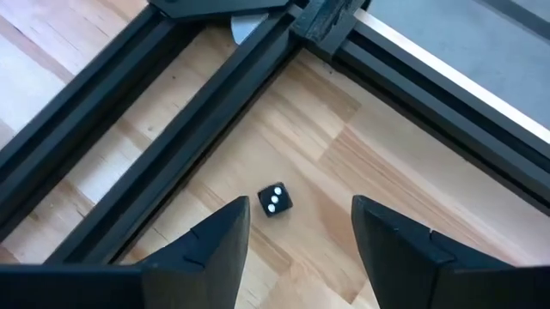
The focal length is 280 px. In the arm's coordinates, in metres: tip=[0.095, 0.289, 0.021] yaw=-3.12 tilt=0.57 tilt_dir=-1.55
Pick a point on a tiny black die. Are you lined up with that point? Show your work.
Tiny black die: pixel (274, 199)
Going straight down, the gripper lands at: (297, 209)
Offset right in the image: about -0.012 m
Offset up in the image: about 0.003 m
Image right, in the arm's axes = (cos(yaw), sin(yaw)) = (cos(-3.12), sin(-3.12)) = (-1.000, -0.022)
Image up, in the arm's axes = (-sin(yaw), cos(yaw)) = (0.022, -1.000)
Move = offset right * image right + offset up * image up = -0.012 * (-1.000, -0.022) + 0.003 * (0.022, -1.000) = (0.012, -0.003) m
New position = tip + move = (0.095, 0.289) + (0.012, -0.003) = (0.107, 0.286) m
Length of the move = sqrt(0.012^2 + (-0.003)^2) = 0.012 m
Lined up (within 0.02 m)? 0.012 < 0.02, so yes
